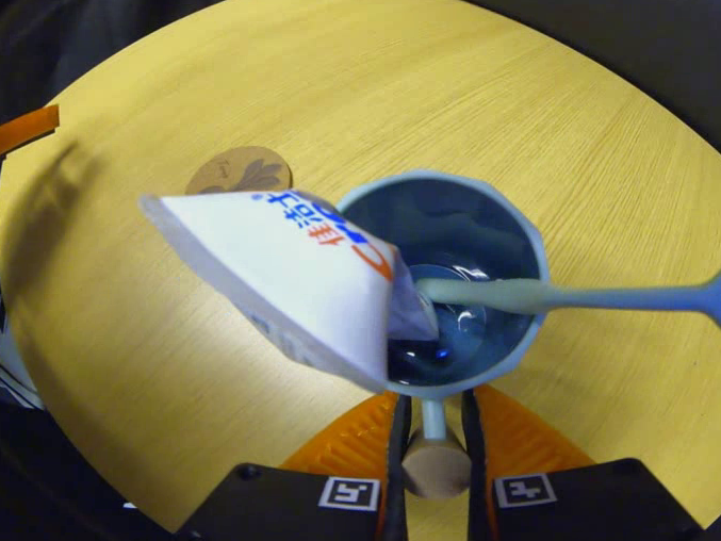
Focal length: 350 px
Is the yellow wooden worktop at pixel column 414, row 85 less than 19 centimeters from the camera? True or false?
false

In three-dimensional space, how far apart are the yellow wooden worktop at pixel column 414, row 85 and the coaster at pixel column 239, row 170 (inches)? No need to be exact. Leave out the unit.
7

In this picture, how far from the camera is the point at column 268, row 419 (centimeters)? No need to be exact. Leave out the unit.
18

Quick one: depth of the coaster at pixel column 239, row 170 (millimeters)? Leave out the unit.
235

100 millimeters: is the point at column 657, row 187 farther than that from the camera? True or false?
true

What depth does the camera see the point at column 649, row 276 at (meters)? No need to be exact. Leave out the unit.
0.18

